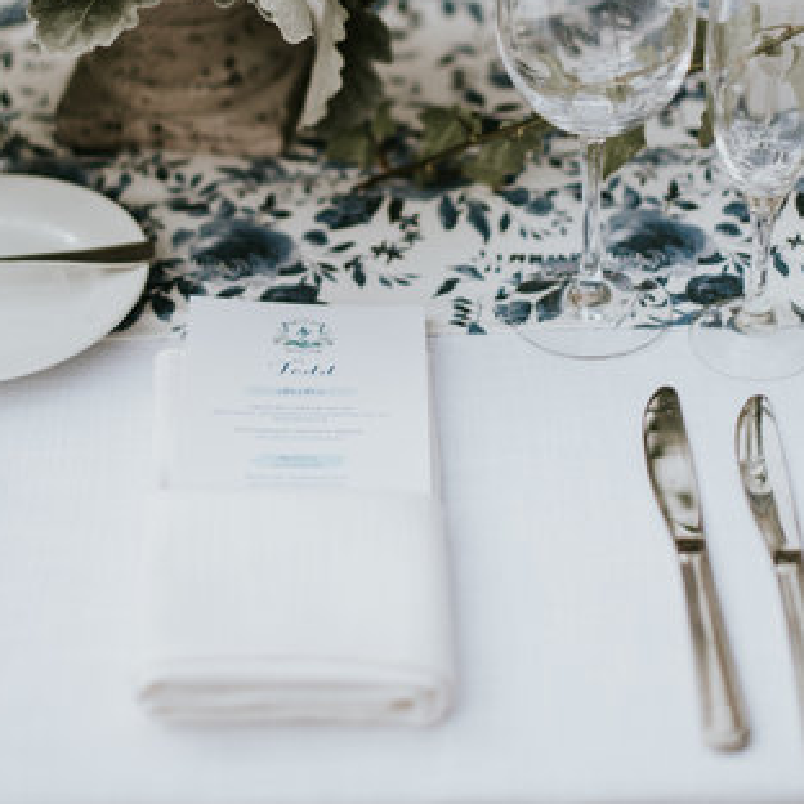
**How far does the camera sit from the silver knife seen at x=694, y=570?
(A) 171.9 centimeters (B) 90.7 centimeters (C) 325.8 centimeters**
(B) 90.7 centimeters

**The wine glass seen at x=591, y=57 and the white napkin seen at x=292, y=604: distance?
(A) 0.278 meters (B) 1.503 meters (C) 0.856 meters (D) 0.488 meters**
(A) 0.278 meters

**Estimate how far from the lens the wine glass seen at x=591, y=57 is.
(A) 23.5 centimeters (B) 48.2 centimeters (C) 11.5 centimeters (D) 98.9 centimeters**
(D) 98.9 centimeters

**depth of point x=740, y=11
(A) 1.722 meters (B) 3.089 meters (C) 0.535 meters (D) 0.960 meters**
(D) 0.960 meters

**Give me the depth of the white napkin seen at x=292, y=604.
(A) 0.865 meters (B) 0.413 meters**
(A) 0.865 meters

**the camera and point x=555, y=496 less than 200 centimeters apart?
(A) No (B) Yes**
(B) Yes

